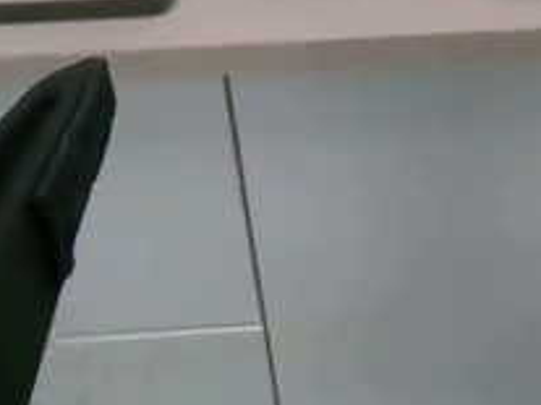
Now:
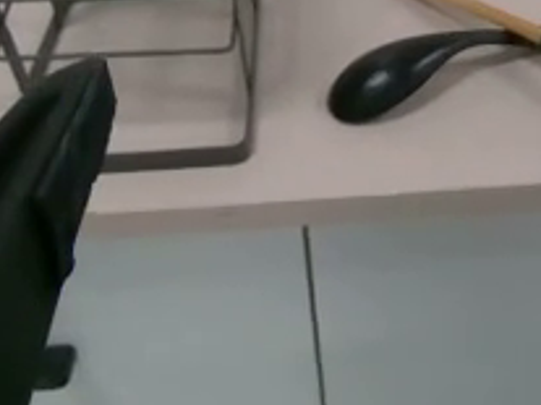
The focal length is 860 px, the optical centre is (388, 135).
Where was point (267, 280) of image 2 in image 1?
[193, 145]
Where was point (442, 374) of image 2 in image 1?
[378, 261]
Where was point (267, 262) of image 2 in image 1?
[191, 123]
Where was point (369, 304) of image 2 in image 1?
[298, 174]
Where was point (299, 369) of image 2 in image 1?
[232, 251]
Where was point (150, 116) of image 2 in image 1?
out of view
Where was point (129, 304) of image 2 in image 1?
hidden
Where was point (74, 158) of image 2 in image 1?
on the gripper
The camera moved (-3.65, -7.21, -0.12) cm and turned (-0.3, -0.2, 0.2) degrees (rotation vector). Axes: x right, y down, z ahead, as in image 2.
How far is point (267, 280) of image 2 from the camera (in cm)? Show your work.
Match in image 1: (193, 145)
Lens distortion: small
With the camera's turn undone = (193, 145) rotated by (0.3, 0.2, -0.2) degrees = (196, 141)
Parallax in y = 141 − 280 = -139 px
Pixels from centre = 141 − 135 = 6 px
Depth = (focal length × move down − pixels from centre × move ahead) / parallax = (860 × (-7.21) − 6 × (-0.12)) / (-139) = (-6200.6 − (-0.72)) / (-139) = -6199.88 / (-139) = 44.6 cm
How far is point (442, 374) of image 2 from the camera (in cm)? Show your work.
Match in image 1: (378, 261)
Lens distortion: small
With the camera's turn undone = (378, 261) rotated by (0.3, 0.2, -0.2) degrees = (381, 256)
Parallax in y = 256 − 374 = -118 px
Pixels from centre = 256 − 135 = 121 px
Depth = (focal length × move down − pixels from centre × move ahead) / parallax = (860 × (-7.21) − 121 × (-0.12)) / (-118) = (-6200.6 − (-14.52)) / (-118) = -6186.08 / (-118) = 52.4 cm
